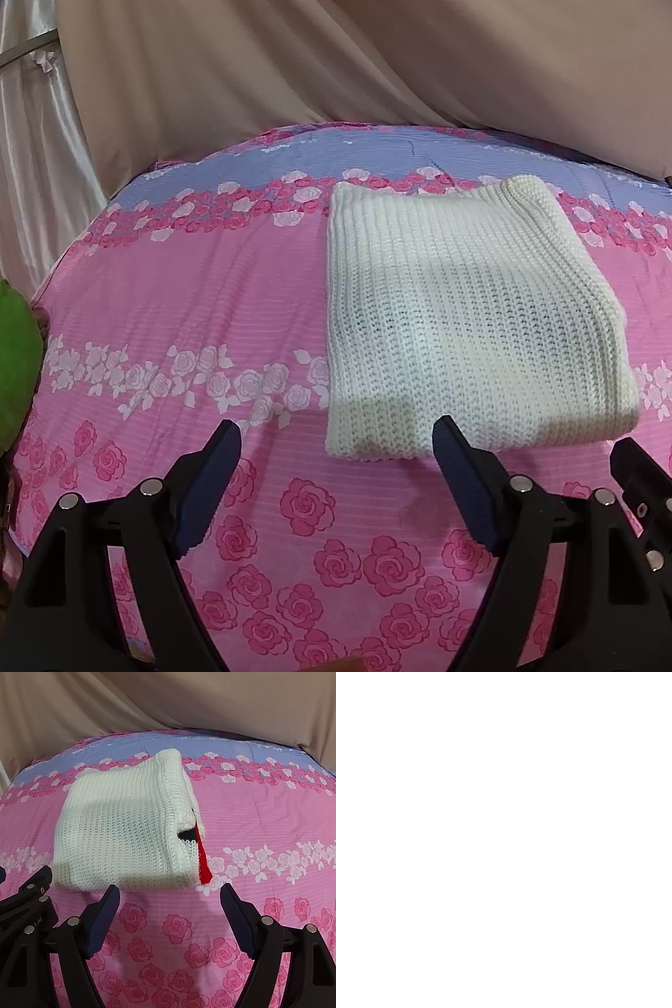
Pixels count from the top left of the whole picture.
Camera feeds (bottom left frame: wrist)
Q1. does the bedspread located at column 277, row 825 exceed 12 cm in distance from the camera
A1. yes

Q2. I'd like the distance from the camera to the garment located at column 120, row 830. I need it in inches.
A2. 8.0 in

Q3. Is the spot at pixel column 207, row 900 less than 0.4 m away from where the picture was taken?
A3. yes

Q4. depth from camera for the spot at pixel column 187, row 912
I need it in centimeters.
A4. 20.0 cm

